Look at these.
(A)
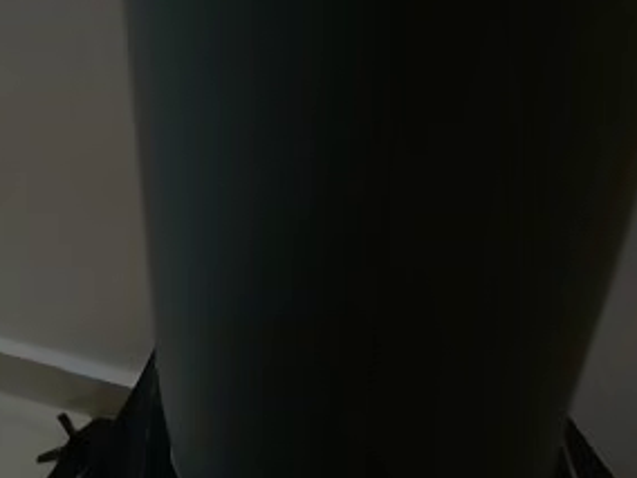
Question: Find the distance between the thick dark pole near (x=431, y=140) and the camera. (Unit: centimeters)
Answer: 4.8 cm

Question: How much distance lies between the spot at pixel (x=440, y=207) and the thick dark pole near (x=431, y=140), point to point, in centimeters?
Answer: 0.4 cm

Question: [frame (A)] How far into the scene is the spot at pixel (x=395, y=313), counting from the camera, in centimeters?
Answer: 5.5 cm

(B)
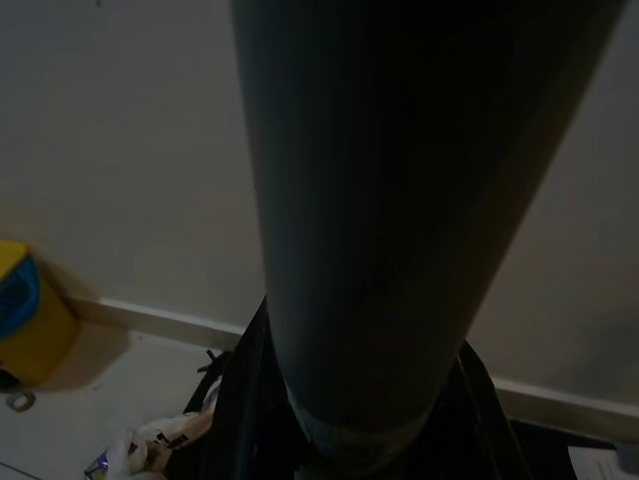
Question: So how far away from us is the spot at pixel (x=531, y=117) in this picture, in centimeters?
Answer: 3.9 cm

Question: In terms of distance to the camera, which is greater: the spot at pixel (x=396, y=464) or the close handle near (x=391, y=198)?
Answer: The spot at pixel (x=396, y=464)

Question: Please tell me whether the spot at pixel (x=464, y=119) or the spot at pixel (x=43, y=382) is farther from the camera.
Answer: The spot at pixel (x=43, y=382)

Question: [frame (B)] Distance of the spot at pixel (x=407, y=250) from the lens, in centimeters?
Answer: 4.5 cm

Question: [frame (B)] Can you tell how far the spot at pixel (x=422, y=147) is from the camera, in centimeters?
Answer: 3.9 cm

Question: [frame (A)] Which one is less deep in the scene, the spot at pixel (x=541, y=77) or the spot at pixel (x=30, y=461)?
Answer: The spot at pixel (x=541, y=77)

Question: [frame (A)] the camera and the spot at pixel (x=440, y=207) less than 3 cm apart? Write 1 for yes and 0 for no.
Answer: 0

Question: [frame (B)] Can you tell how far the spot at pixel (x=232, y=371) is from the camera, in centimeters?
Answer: 7.2 cm

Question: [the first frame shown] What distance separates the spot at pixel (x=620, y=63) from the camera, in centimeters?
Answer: 4.8 cm

